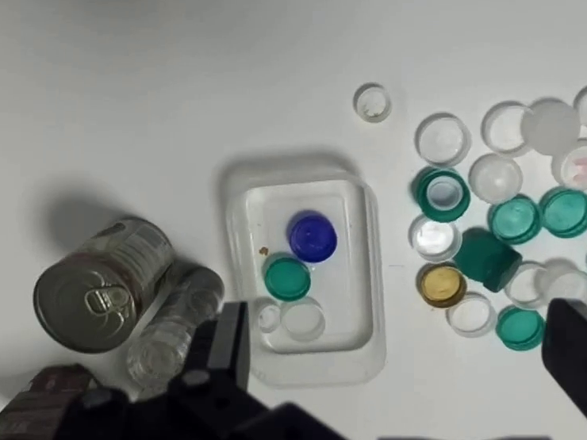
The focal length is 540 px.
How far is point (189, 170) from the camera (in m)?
0.454
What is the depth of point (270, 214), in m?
0.463
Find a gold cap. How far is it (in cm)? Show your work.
Pixel: (442, 285)
Opposite edges: (416, 285), (466, 285)
Apparent size = 466 - 416 = 50 px
True size ≈ 4.3 cm
Depth = focal length · true size / apparent size = 540 · 4.3 / 50 = 46.4 cm
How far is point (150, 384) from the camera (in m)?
0.381
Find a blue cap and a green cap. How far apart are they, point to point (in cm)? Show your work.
Blue cap: at (312, 238), depth ≈ 46.1 cm
Green cap: at (288, 279), depth ≈ 47.2 cm
Difference in the image plane ≈ 4.1 cm
Depth difference = 47.2 - 46.1 = 1.1 cm
Straight-line distance = √(difference in the image plane² + depth difference²) = √(4.1² + 1.1²) = 4.2 cm
